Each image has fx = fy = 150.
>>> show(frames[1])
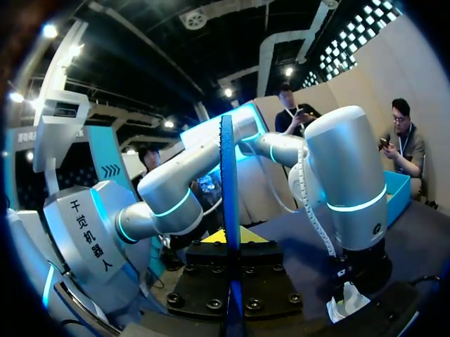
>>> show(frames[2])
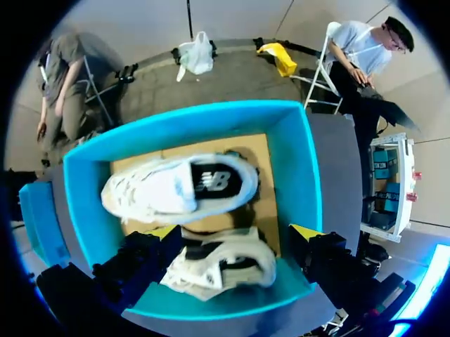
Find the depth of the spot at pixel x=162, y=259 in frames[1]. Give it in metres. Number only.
2.02

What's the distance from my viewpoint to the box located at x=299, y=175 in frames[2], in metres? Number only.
0.19

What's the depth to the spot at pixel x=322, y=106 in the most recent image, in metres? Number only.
1.19

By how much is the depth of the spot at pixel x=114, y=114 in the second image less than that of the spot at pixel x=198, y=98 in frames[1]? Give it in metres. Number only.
4.04

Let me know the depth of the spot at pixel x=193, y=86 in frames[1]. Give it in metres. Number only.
4.27

